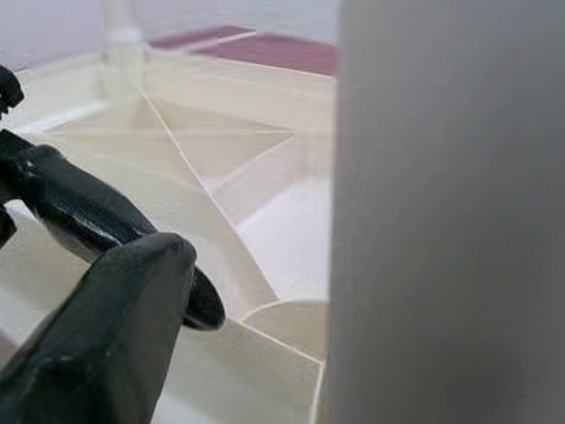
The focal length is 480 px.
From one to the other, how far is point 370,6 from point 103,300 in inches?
2.30

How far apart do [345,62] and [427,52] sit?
0.017 metres

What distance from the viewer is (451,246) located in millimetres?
69

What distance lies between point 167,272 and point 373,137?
4.2cm

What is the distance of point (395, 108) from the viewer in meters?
0.070

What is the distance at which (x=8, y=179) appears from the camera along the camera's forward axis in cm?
14.8

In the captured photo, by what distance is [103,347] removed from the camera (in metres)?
0.065

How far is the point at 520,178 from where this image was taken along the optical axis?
62mm

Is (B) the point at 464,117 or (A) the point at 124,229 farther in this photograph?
(A) the point at 124,229

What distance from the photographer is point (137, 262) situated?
0.081 meters

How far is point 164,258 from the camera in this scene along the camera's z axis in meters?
0.085

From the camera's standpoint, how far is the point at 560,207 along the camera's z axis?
0.205 ft

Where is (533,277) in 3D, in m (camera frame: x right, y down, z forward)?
(0.036, 0.009, 0.067)

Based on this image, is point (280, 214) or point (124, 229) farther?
point (280, 214)

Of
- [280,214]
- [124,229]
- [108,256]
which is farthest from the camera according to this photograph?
[280,214]

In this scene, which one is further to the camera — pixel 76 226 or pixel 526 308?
pixel 76 226

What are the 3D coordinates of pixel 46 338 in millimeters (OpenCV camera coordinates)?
(-32, 17, 66)

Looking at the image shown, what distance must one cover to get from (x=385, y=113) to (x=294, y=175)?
249 millimetres

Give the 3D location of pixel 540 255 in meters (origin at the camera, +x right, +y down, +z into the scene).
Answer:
(0.036, 0.006, 0.066)

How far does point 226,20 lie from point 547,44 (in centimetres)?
73.1

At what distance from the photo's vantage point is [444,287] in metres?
0.072

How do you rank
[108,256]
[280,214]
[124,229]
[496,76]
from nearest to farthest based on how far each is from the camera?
[496,76] < [108,256] < [124,229] < [280,214]
